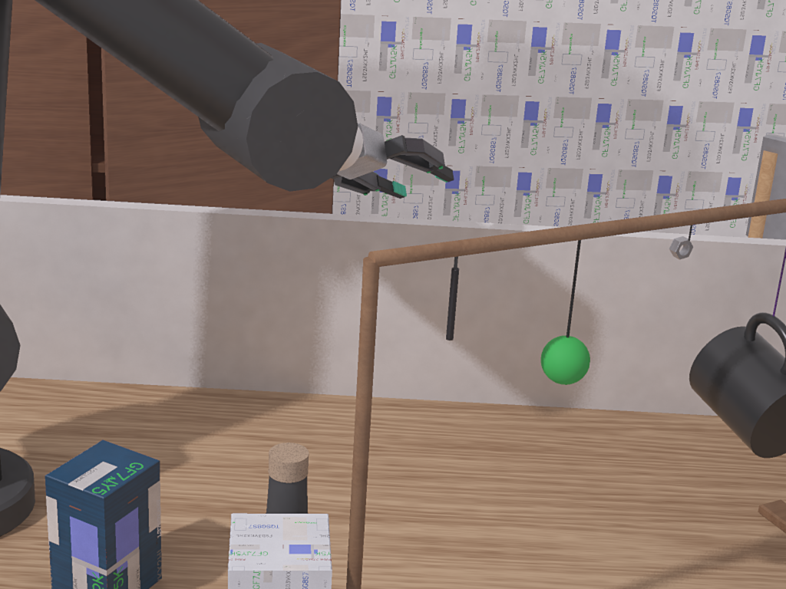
how far apart the ball at (565,360) and the spot at pixel (693,66)
[centimetres] Tell me briefly. Answer: My estimate is 266.2 centimeters.
Could you work out the distance between the mug at (746,384) and the box at (104,520)? [centimetres] Tell me briefly. Answer: ~56.8 centimeters
What is the depth value of the mug at (746,384)? [centimetres] Tell me briefly. Answer: The camera is 111.9 centimeters from the mug at (746,384).
Which one is closer to the lens, the spot at pixel (693,66) or the ball at (565,360), in this image? Tell me briefly. Answer: That's the ball at (565,360).
